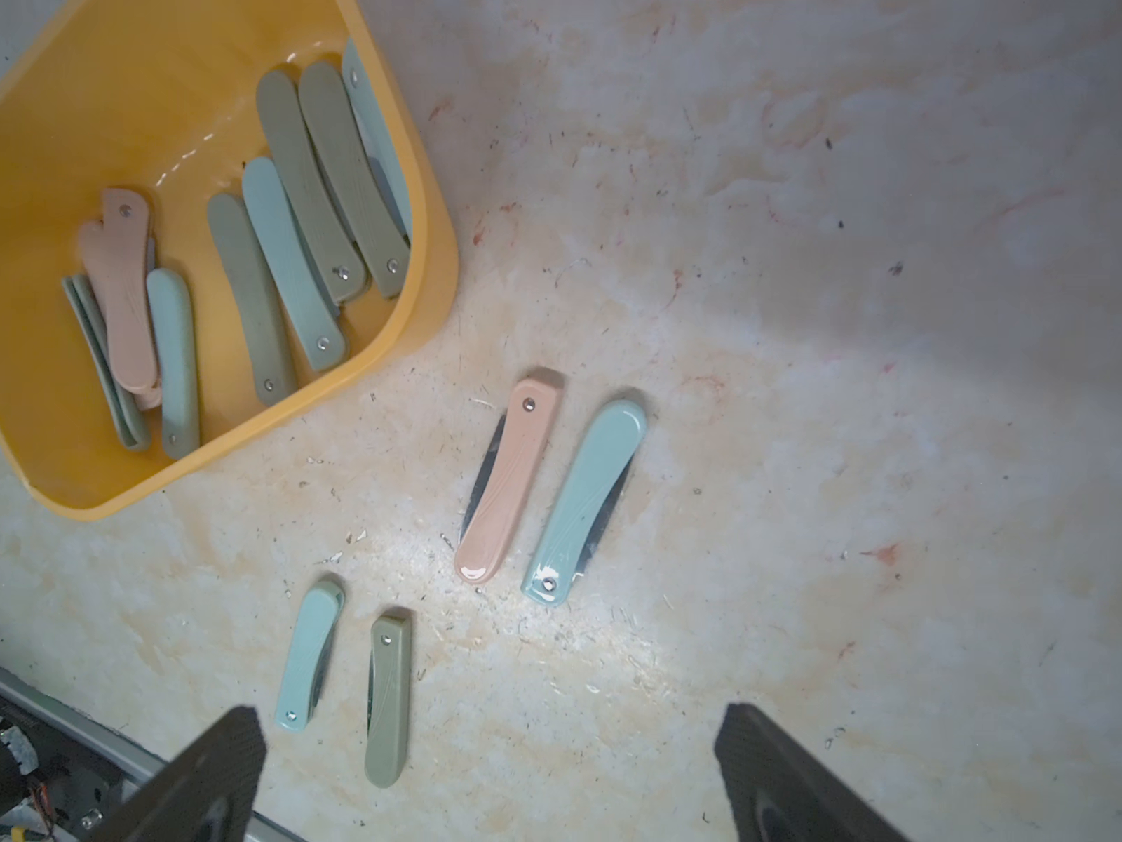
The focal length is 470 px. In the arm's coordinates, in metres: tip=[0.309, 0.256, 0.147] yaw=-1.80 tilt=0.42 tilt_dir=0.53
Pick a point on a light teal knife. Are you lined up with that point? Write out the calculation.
Light teal knife: pixel (581, 513)
Spot straight below the gripper: (580, 520)
Offset right in the picture ≈ 0.000 m
Offset up in the picture ≈ 0.003 m
Picture right, in the arm's axes = (cos(yaw), sin(yaw)) = (cos(-1.80), sin(-1.80)) = (-0.227, -0.974)
Picture up, in the arm's axes = (-sin(yaw), cos(yaw)) = (0.974, -0.227)
Move = offset right × picture right + offset up × picture up = 0.000 × (-0.227, -0.974) + 0.003 × (0.974, -0.227) = (0.003, -0.001) m
Target = tip + move = (0.309, 0.256) + (0.003, -0.001) = (0.312, 0.255) m
Length of the move = √(0.003² + (-0.001)²) = 0.003 m
Lined up (within 0.02 m)? 0.003 < 0.02, so yes
